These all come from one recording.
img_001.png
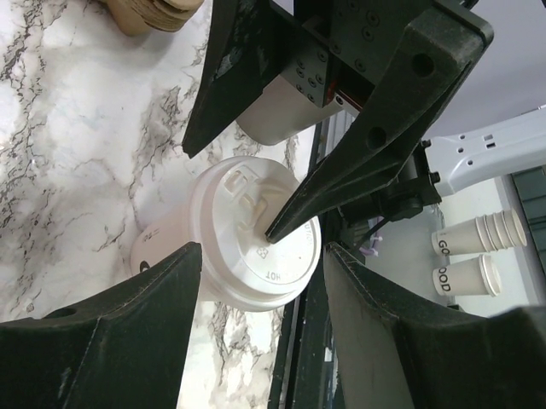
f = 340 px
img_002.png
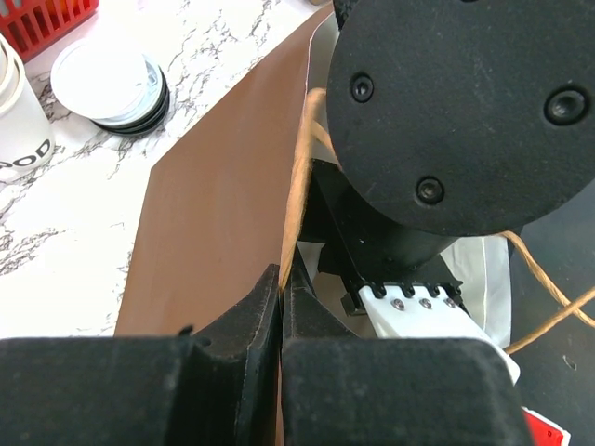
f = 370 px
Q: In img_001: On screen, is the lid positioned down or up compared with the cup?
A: up
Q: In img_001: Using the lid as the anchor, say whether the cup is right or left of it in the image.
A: right
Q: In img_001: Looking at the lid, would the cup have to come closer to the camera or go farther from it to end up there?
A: closer
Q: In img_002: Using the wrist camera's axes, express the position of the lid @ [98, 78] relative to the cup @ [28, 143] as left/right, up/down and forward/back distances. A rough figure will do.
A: 2 inches to the right, 3 inches up and 2 inches forward
